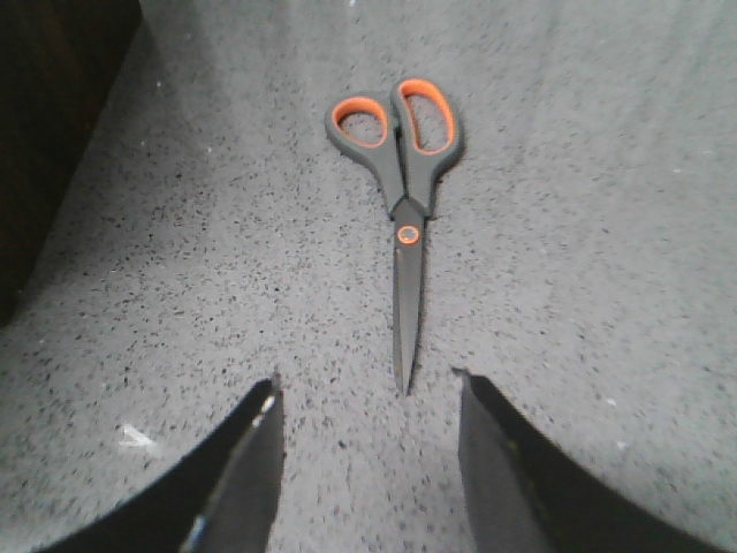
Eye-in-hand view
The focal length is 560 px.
To line up with the scissors, the gripper must shift right.
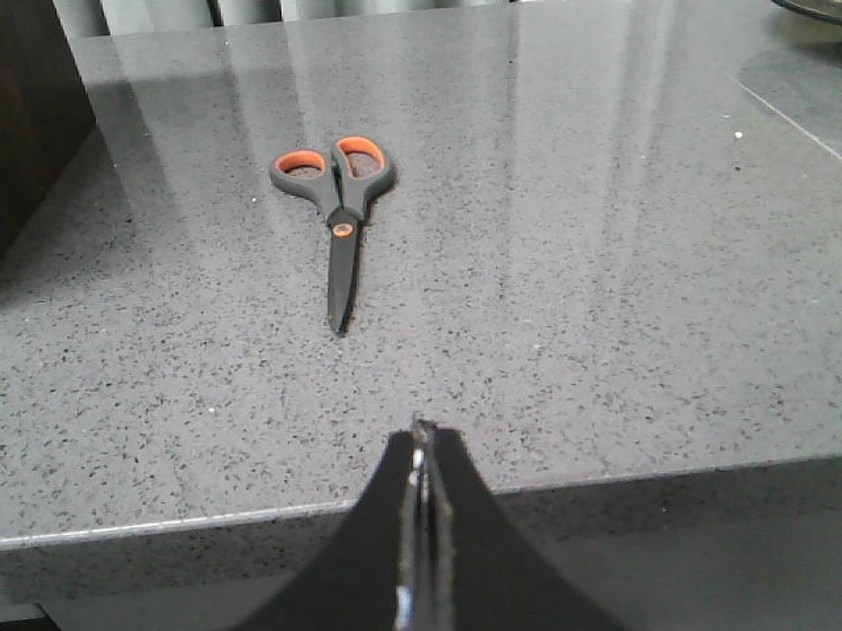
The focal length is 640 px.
To line up with the scissors located at [332, 180], the gripper must shift left.
